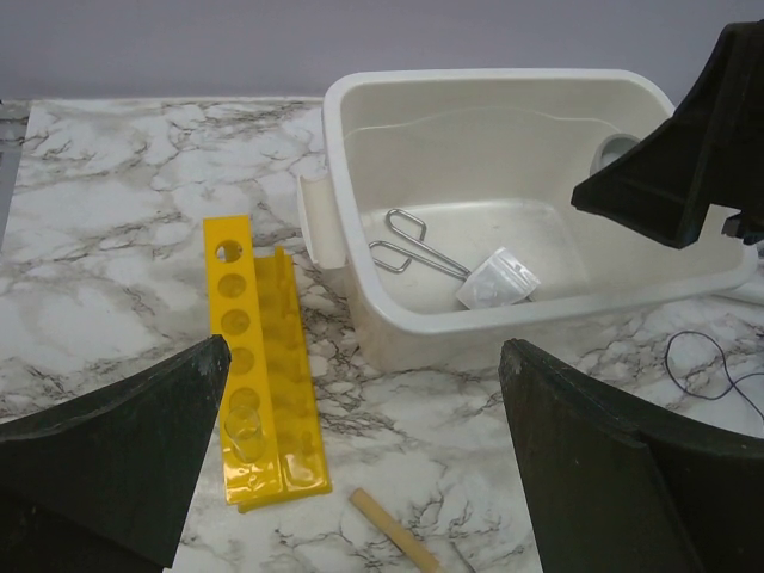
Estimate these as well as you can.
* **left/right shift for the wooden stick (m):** left by 0.013
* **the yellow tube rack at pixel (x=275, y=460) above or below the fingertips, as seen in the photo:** below
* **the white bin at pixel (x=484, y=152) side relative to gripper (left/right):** right
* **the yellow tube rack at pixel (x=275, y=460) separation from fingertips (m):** 0.216
